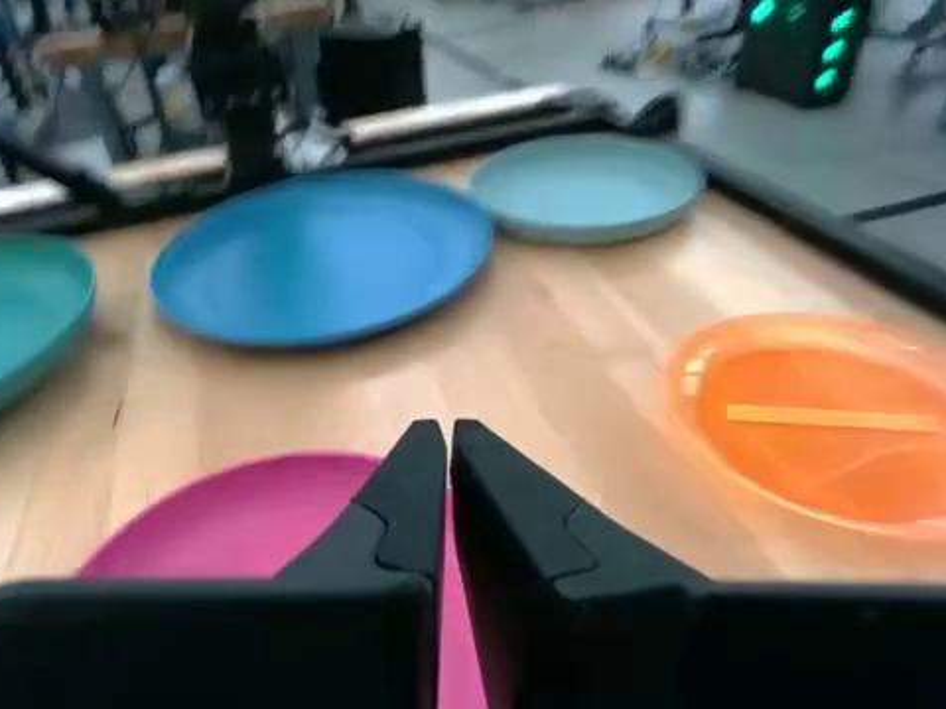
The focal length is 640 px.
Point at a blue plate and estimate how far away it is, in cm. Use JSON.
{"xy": [330, 255], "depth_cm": 50.6}
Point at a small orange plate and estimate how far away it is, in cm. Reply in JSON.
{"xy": [842, 414], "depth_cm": 31.6}
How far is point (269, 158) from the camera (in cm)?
61.0
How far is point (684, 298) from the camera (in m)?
0.411
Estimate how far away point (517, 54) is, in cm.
380.6
